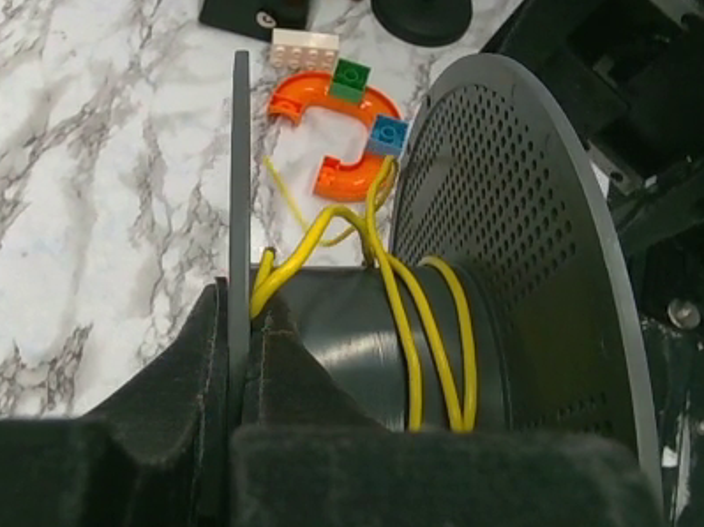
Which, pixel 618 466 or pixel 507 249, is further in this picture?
pixel 507 249

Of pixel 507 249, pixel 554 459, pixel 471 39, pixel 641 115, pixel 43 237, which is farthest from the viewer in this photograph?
pixel 471 39

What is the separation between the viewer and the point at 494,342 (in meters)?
0.17

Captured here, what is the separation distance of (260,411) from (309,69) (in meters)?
0.62

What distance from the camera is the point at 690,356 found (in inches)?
25.01

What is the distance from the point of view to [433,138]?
0.21 m

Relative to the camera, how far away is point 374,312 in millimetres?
173

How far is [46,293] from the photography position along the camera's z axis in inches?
20.65

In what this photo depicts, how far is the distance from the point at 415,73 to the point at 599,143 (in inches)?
16.58

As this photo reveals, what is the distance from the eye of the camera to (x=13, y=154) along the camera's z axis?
0.56 m

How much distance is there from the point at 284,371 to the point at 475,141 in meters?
0.10

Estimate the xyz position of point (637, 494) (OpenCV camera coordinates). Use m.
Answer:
(0.013, 0.011, 0.035)

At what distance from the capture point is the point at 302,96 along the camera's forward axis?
642 millimetres

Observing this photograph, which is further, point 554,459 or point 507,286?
point 507,286

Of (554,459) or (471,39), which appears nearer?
(554,459)

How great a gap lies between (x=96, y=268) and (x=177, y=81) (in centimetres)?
20.3

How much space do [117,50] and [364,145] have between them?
25.4 cm

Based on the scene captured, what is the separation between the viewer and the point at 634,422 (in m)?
0.12

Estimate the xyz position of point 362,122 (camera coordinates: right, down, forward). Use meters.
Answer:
(0.009, -0.136, 0.662)

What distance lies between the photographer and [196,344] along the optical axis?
10.9cm

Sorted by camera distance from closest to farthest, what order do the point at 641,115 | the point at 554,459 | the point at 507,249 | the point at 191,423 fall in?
the point at 554,459
the point at 191,423
the point at 507,249
the point at 641,115

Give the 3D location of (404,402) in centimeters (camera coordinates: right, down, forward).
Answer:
(1.2, 3.2, 16.5)

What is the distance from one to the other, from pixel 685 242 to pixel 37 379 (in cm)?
57.0
